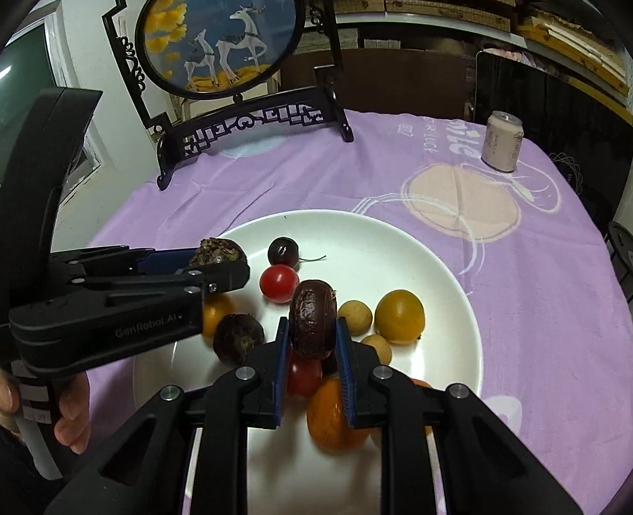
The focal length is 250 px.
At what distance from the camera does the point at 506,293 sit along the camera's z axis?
0.182 meters

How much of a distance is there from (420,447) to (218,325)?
152 mm

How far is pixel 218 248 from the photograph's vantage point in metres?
0.162

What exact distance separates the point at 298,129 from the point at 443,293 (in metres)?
0.439

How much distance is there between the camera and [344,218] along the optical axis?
228mm

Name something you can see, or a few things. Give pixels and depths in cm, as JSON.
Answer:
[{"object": "black carved stand", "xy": [252, 116], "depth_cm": 43.1}, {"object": "red tomato", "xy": [279, 283], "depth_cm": 19.1}, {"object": "pale drink can", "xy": [501, 141], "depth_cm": 28.1}, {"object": "white plate", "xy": [438, 266], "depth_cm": 17.8}, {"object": "dark cherry", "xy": [283, 251], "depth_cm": 21.2}, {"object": "wrinkled dark passion fruit", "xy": [217, 250], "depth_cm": 16.1}]

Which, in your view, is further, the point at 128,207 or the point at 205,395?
the point at 128,207

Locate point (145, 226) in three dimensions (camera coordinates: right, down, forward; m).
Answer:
(-0.279, -0.052, 0.343)

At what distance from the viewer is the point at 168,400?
60 mm

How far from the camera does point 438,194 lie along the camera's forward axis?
286mm

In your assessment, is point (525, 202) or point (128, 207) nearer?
point (525, 202)

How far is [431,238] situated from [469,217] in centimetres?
6.4

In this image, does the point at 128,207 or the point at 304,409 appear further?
the point at 128,207

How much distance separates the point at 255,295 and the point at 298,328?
0.114 metres

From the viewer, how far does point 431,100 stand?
0.824 m

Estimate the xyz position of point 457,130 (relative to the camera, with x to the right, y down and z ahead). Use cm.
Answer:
(29.4, -26.6, 41.9)

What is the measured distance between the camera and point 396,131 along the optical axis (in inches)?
16.80

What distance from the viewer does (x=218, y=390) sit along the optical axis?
0.222 feet
